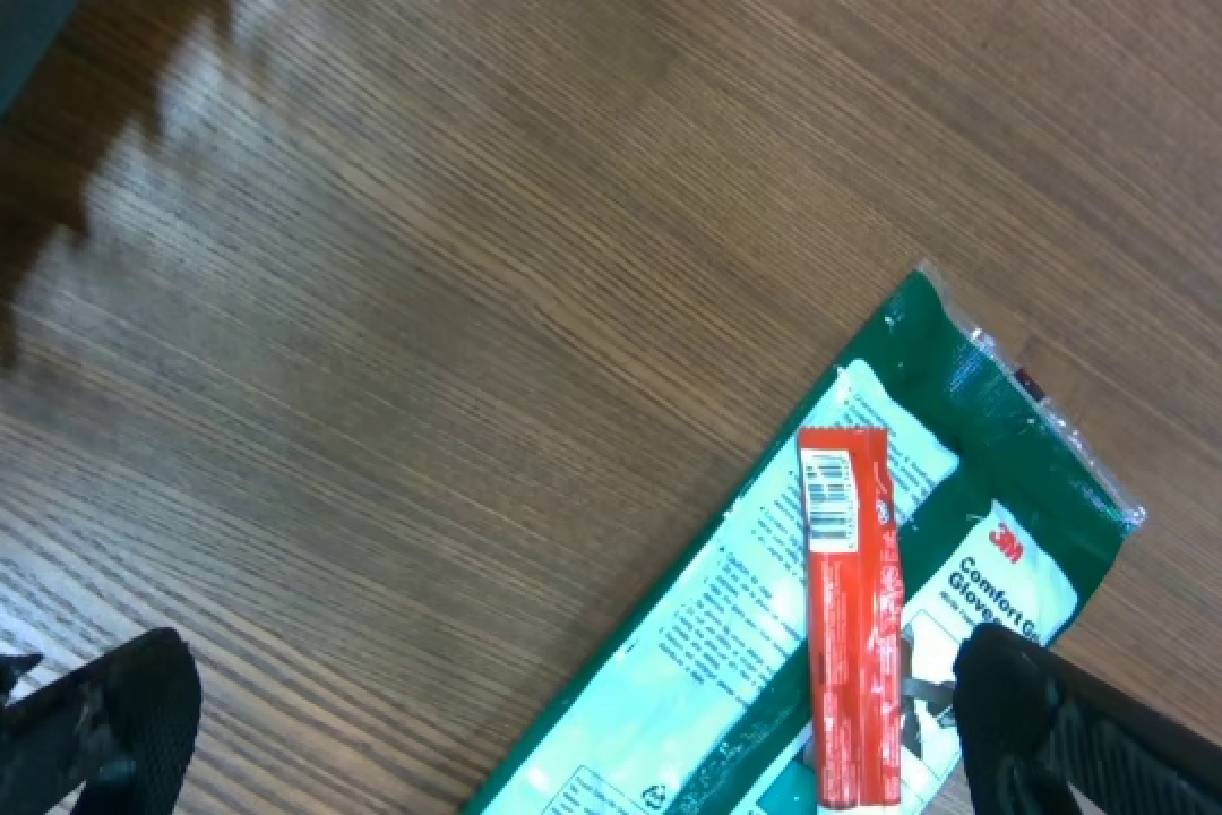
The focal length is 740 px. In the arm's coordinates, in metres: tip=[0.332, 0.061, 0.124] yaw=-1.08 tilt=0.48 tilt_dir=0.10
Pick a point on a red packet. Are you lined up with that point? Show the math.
Red packet: at (854, 562)
Spot straight below the gripper: (492, 511)
Error right in the picture ≈ 0.111 m
Error up in the picture ≈ -0.014 m
Picture right, in the arm's axes = (cos(yaw), sin(yaw)) = (cos(-1.08), sin(-1.08)) = (0.471, -0.882)
Picture up, in the arm's axes = (-sin(yaw), cos(yaw)) = (0.882, 0.471)
Move = error right * picture right + error up * picture up = 0.111 * (0.471, -0.882) + (-0.014) * (0.882, 0.471) = (0.040, -0.104) m
New position = tip + move = (0.332, 0.061) + (0.040, -0.104) = (0.372, -0.043) m
Length of the move = sqrt(0.040^2 + (-0.104)^2) = 0.111 m
Lined up (within 0.02 m)? 0.111 >= 0.02, so no
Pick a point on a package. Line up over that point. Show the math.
Package: at (673, 734)
Spot straight below the gripper: (492, 511)
Error right in the picture ≈ 0.057 m
Error up in the picture ≈ -0.070 m
Picture right, in the arm's axes = (cos(yaw), sin(yaw)) = (cos(-1.08), sin(-1.08)) = (0.471, -0.882)
Picture up, in the arm's axes = (-sin(yaw), cos(yaw)) = (0.882, 0.471)
Move = error right * picture right + error up * picture up = 0.057 * (0.471, -0.882) + (-0.070) * (0.882, 0.471) = (-0.035, -0.083) m
New position = tip + move = (0.332, 0.061) + (-0.035, -0.083) = (0.297, -0.022) m
Length of the move = sqrt((-0.035)^2 + (-0.083)^2) = 0.090 m
Lined up to begin with (within 0.02 m)? 0.090 >= 0.02, so no
